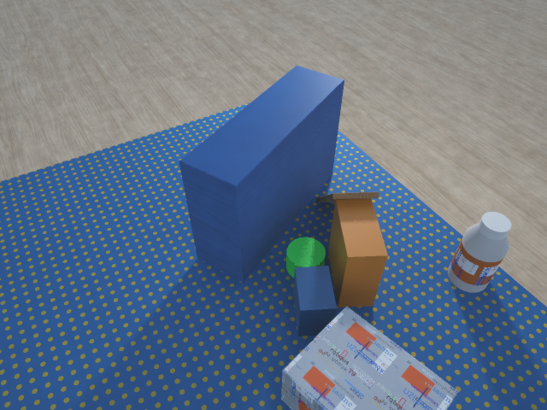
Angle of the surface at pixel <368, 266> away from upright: 0 degrees
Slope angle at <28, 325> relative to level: 0 degrees
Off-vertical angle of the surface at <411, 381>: 90 degrees
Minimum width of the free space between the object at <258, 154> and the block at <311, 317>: 59 millimeters
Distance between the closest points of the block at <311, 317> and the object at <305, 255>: 17 millimeters
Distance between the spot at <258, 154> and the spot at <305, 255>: 147 millimeters
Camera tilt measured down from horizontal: 45 degrees
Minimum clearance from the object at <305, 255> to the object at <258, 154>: 27 millimeters
